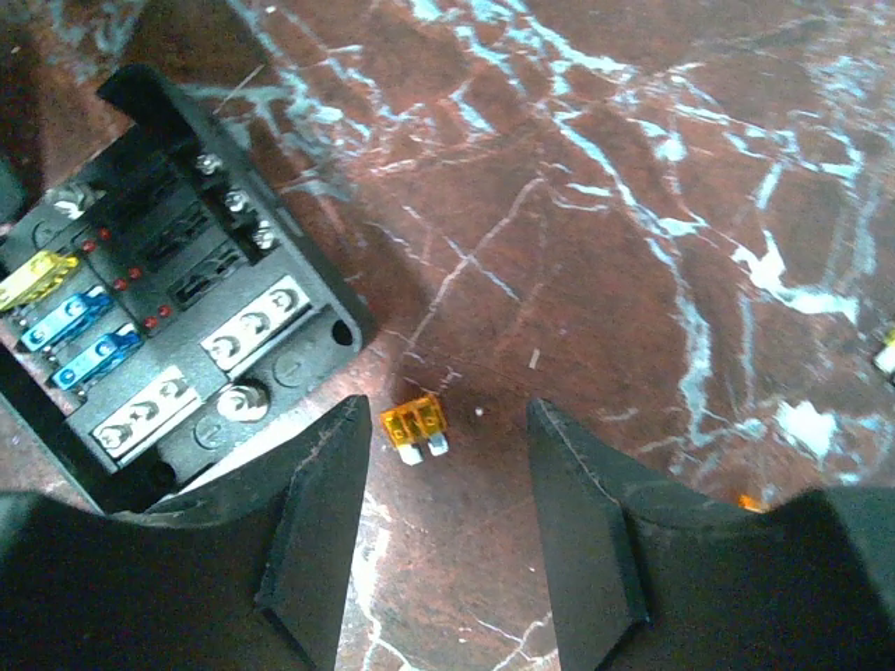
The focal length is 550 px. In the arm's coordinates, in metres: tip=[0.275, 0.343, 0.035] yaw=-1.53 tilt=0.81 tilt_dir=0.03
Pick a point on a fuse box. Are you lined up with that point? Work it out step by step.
Fuse box: at (172, 311)
Where the gripper would land if lowered straight down: (432, 394)
Gap right in the image ≈ -0.067 m
Gap up in the image ≈ 0.026 m
Image right, in the arm's axes = (cos(yaw), sin(yaw)) = (cos(-1.53), sin(-1.53)) = (0.041, -0.999)
Image up, in the arm's axes = (-sin(yaw), cos(yaw)) = (0.999, 0.041)
Move = gap right × image right + gap up × image up = -0.067 × (0.041, -0.999) + 0.026 × (0.999, 0.041) = (0.023, 0.068) m
New position = tip + move = (0.275, 0.343) + (0.023, 0.068) = (0.298, 0.411) m
Distance to move = √(0.023² + 0.068²) = 0.072 m
Lined up (within 0.02 m)? 0.072 ≥ 0.02, so no
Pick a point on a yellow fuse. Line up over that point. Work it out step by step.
Yellow fuse: at (38, 278)
Where the gripper would land if lowered straight down: (432, 394)
Gap right in the image ≈ -0.097 m
Gap up in the image ≈ 0.034 m
Image right, in the arm's axes = (cos(yaw), sin(yaw)) = (cos(-1.53), sin(-1.53)) = (0.041, -0.999)
Image up, in the arm's axes = (-sin(yaw), cos(yaw)) = (0.999, 0.041)
Move = gap right × image right + gap up × image up = -0.097 × (0.041, -0.999) + 0.034 × (0.999, 0.041) = (0.030, 0.098) m
New position = tip + move = (0.275, 0.343) + (0.030, 0.098) = (0.305, 0.441) m
Distance to move = √(0.030² + 0.098²) = 0.102 m
Already lined up (within 0.02 m)? 0.102 ≥ 0.02, so no
